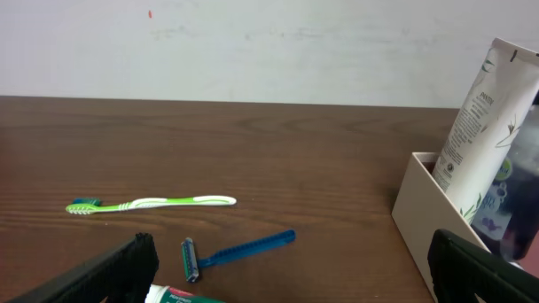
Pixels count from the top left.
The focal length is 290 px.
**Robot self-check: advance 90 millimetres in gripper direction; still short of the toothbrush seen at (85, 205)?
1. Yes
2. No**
1.

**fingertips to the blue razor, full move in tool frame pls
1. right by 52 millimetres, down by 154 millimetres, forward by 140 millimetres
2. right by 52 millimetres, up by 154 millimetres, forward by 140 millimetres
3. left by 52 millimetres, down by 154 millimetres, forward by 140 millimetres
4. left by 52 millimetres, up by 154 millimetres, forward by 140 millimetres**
3.

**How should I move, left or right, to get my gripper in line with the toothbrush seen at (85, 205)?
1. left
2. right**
1.

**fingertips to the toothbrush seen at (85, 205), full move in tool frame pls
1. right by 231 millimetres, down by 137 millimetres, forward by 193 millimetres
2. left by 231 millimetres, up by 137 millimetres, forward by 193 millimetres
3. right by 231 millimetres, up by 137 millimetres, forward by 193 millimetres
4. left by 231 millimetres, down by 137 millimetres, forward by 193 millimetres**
4.

